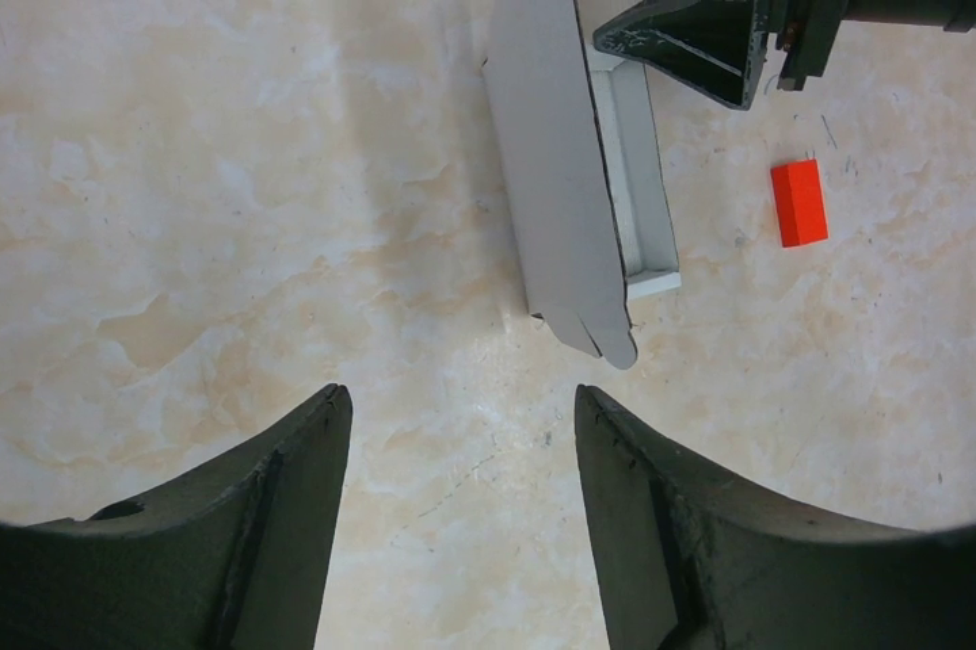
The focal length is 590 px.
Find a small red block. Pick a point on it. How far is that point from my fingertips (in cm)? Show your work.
Where the fingertips would meet: at (461, 401), depth ≈ 14.9 cm
Small red block: at (796, 183), depth ≈ 35.1 cm
Forward = object depth - fingertip depth = 35.1 - 14.9 = 20.2 cm
Right of the fingertips ≈ 20.3 cm
Down from the fingertips ≈ -10.5 cm
Straight-line distance = √(forward² + right² + down²) = √(20.2² + 20.3² + (-10.5)²) = 30.5 cm
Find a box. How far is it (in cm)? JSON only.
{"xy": [568, 98], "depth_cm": 18.5}
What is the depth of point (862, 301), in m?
0.388
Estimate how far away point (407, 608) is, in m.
0.295
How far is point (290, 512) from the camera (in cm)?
9.9
